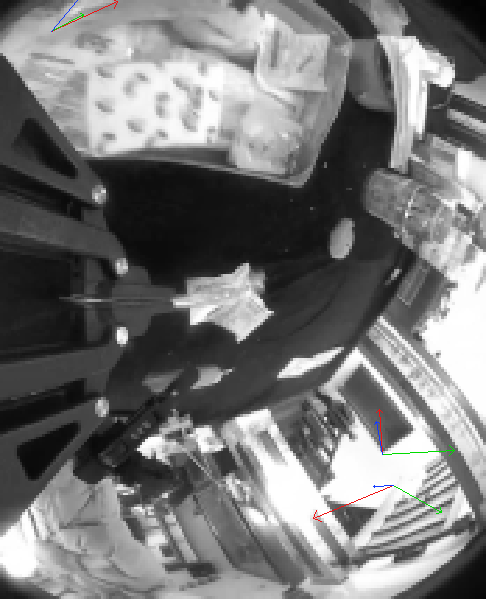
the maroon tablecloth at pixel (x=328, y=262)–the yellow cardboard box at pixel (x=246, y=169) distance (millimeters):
234
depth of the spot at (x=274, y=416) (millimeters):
2508
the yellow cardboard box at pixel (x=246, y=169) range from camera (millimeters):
160
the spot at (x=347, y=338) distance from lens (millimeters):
605
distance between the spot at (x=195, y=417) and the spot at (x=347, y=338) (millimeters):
474
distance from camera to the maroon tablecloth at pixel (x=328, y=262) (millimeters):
338
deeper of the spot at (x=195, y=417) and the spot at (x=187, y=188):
spot at (x=195, y=417)
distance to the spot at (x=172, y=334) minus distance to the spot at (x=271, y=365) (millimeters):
-186
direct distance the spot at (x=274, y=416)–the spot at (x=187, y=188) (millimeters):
2871
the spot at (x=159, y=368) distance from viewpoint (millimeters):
326
